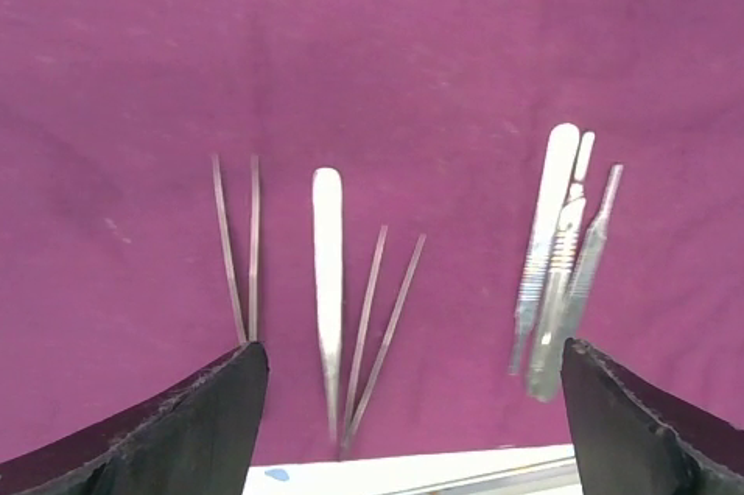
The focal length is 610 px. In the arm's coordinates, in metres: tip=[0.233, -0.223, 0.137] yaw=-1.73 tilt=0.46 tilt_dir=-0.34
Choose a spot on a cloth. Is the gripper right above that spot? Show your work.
Cloth: pixel (393, 25)
Spot straight below the gripper: (400, 196)
Error right in the image ≈ -0.001 m
Error up in the image ≈ 0.070 m
Image right, in the arm's axes = (cos(yaw), sin(yaw)) = (cos(-1.73), sin(-1.73)) = (-0.159, -0.987)
Image up, in the arm's axes = (-sin(yaw), cos(yaw)) = (0.987, -0.159)
Move = error right × image right + error up × image up = -0.001 × (-0.159, -0.987) + 0.070 × (0.987, -0.159) = (0.069, -0.010) m
Target = tip + move = (0.233, -0.223) + (0.069, -0.010) = (0.302, -0.233) m
Distance to move = √(0.069² + (-0.010)²) = 0.070 m
Lined up (within 0.02 m)? 0.070 ≥ 0.02, so no
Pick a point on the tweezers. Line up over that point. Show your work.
Tweezers: pixel (215, 165)
Spot straight below the gripper: (400, 196)
Error right in the image ≈ -0.074 m
Error up in the image ≈ 0.015 m
Image right, in the arm's axes = (cos(yaw), sin(yaw)) = (cos(-1.73), sin(-1.73)) = (-0.159, -0.987)
Image up, in the arm's axes = (-sin(yaw), cos(yaw)) = (0.987, -0.159)
Move = error right × image right + error up × image up = -0.074 × (-0.159, -0.987) + 0.015 × (0.987, -0.159) = (0.027, 0.071) m
Target = tip + move = (0.233, -0.223) + (0.027, 0.071) = (0.260, -0.152) m
Distance to move = √(0.027² + 0.071²) = 0.076 m
Lined up already (within 0.02 m)? 0.076 ≥ 0.02, so no
